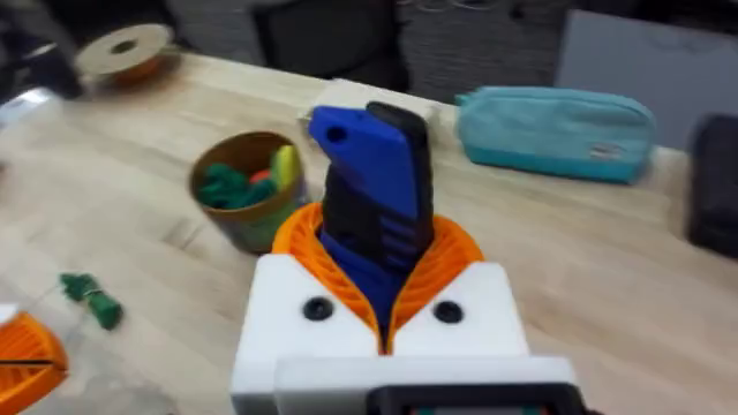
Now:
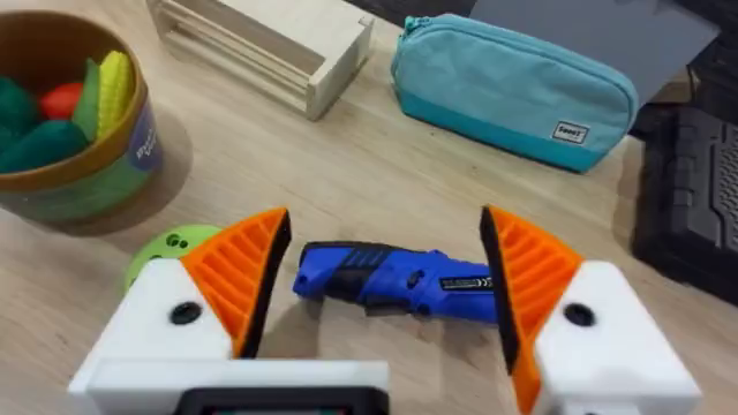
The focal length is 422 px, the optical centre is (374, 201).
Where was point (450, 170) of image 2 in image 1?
[511, 194]
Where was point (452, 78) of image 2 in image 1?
[500, 129]
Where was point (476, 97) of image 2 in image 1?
[520, 139]
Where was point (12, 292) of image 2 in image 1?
[233, 291]
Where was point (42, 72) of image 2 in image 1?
[248, 167]
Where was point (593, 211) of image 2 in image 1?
[641, 210]
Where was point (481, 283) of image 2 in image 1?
hidden
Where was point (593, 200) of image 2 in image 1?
[640, 202]
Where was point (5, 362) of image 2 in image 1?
[232, 329]
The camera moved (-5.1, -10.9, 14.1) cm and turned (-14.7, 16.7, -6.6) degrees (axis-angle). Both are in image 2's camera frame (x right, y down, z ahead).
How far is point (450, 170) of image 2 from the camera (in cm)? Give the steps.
Match in image 1: (511, 194)
Lens distortion: small
Without the rotation = (511, 194) rotated by (14.7, -16.7, 6.6) degrees = (392, 94)
Shift in y = 94 - 170 = -76 px
Pixels from centre = 94 - 201 = -107 px
Depth = (focal length · move down - pixels from centre · move ahead) / shift = (422 · (-10.9) - (-107) · 14.1) / (-76) = (-4599.8 - (-1508.7)) / (-76) = -3091.1 / (-76) = 40.7 cm
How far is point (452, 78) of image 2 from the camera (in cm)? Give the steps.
Match in image 1: (500, 129)
Lens distortion: small
Without the rotation = (500, 129) rotated by (14.7, -16.7, 6.6) degrees = (392, 25)
Shift in x = 392 - 452 = -60 px
Pixels from centre = 392 - 374 = 18 px
Depth = (focal length · move right - pixels from centre · move ahead) / shift = (422 · (-5.1) - 18 · 14.1) / (-60) = (-2152.2 - 253.8) / (-60) = -2406 / (-60) = 40.1 cm
